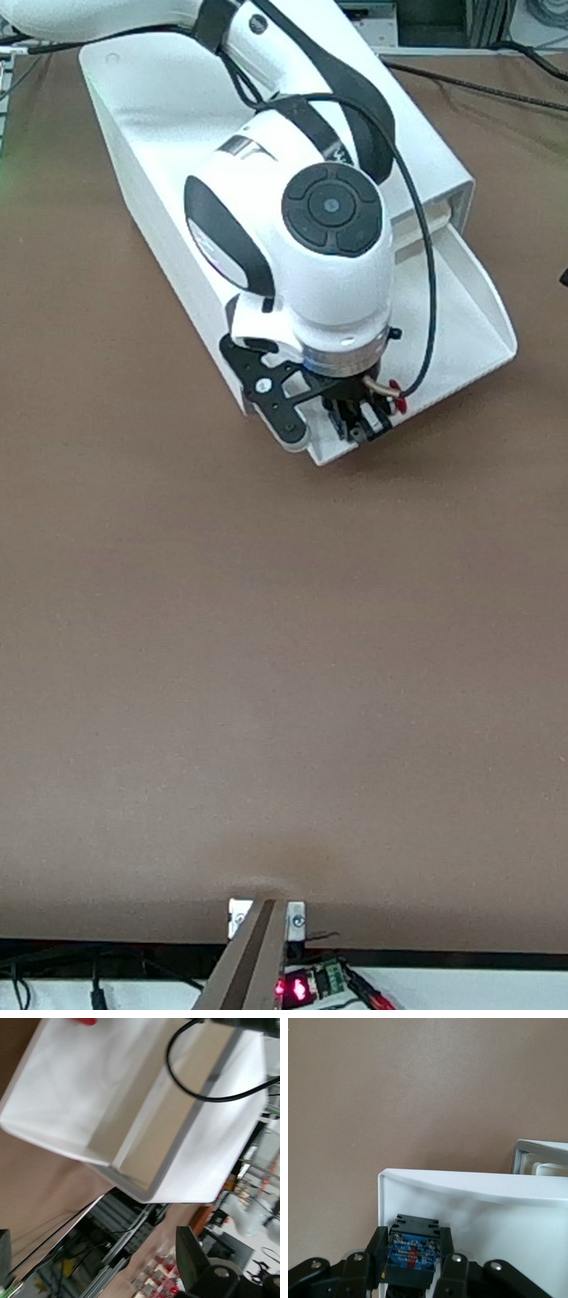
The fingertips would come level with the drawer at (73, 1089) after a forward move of 8.2 inches.
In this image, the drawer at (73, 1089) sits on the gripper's left.
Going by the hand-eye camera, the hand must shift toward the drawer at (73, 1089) up.
